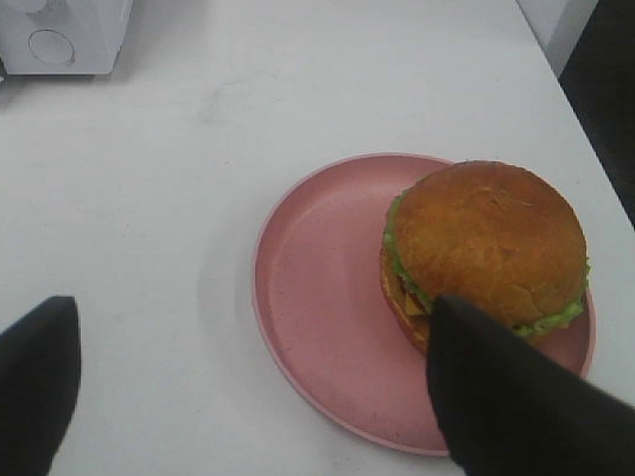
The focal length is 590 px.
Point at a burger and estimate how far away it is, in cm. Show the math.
Location: (488, 241)
Opposite edges: (380, 260), (585, 249)
Apparent size = √((585 - 380)² + (260 - 249)²) = 205 px
True size ≈ 10.8 cm
Depth = focal length × true size / apparent size = 590 × 10.8 / 205 = 31.1 cm
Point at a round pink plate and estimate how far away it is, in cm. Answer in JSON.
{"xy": [321, 278], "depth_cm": 39.0}
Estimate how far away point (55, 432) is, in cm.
10.2
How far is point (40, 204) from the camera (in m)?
0.445
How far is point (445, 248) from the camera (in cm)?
30.5
